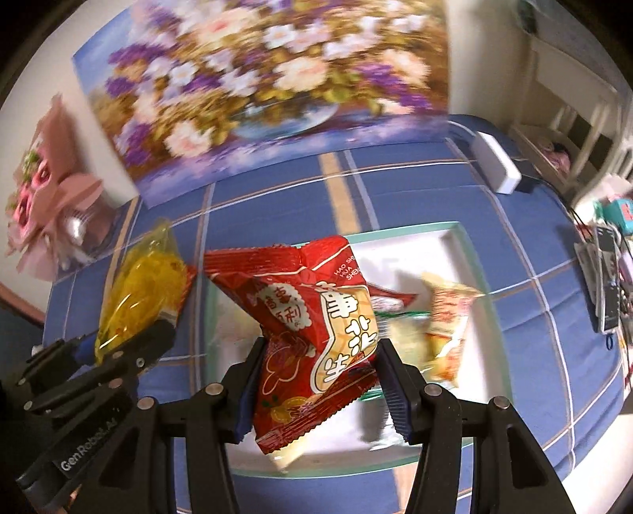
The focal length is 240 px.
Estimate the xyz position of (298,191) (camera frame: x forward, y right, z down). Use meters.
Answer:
(0.333, -0.032, -0.126)

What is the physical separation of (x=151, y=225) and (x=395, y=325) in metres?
0.434

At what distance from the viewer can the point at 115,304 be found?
103mm

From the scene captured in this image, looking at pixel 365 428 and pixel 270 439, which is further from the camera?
pixel 365 428

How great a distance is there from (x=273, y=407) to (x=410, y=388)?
5.0 centimetres

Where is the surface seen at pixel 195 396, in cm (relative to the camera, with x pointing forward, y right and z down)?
(6.7, -4.2, 4.0)

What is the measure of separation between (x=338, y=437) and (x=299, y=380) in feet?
0.538

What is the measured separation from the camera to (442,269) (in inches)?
9.84

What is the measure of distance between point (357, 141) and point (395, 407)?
0.387 meters

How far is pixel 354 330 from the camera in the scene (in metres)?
0.087

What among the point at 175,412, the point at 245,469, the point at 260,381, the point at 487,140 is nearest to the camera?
the point at 175,412

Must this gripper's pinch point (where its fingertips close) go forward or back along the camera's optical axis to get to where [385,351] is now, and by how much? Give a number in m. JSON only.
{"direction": "back", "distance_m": 0.033}

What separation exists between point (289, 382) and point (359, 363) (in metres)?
0.030

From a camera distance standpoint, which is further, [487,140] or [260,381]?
[487,140]

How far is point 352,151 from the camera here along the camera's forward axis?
35.8 centimetres

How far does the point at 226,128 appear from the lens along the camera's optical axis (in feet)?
0.997

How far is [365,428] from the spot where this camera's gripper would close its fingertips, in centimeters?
13.0

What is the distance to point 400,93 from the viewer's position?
28.1cm

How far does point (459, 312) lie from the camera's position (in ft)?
0.609

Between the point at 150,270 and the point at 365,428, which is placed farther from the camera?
the point at 365,428

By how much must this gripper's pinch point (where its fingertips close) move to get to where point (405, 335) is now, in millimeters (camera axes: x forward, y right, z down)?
(54, 68, 10)

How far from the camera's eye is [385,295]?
0.222m

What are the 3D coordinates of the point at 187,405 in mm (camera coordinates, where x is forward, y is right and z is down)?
(66, -46, 44)

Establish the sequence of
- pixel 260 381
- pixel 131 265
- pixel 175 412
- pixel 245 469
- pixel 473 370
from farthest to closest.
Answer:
1. pixel 473 370
2. pixel 245 469
3. pixel 131 265
4. pixel 260 381
5. pixel 175 412

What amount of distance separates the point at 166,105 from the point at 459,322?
1.544ft

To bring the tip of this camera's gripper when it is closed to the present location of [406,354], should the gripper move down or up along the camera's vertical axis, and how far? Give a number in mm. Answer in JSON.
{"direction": "down", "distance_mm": 23}

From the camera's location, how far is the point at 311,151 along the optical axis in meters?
0.360
